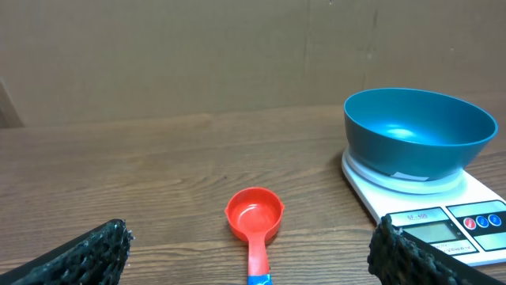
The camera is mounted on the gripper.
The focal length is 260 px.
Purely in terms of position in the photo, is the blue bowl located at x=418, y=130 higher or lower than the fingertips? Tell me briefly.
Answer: The blue bowl located at x=418, y=130 is higher in the photo.
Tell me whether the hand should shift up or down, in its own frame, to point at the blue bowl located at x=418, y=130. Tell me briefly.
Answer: It's down.
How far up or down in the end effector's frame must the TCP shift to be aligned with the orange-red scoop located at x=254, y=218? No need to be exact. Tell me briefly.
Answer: You'd move 15 cm down.
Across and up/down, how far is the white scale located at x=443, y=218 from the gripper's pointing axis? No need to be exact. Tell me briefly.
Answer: Move 21 cm right and 12 cm down.
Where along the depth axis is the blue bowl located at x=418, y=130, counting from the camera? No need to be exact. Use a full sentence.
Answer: The distance between the lens and the blue bowl located at x=418, y=130 is 39 cm.
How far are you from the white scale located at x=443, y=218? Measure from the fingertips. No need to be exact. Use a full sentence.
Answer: The gap between the jaw tips and the white scale located at x=443, y=218 is about 28 cm.
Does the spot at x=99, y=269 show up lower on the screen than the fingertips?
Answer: Yes.
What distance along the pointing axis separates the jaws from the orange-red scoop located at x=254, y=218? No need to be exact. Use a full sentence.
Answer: In the pointing direction, the distance still to close between the jaws and the orange-red scoop located at x=254, y=218 is 17 cm.
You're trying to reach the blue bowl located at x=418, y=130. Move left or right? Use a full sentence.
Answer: The side of the gripper that the blue bowl located at x=418, y=130 is on is the right.
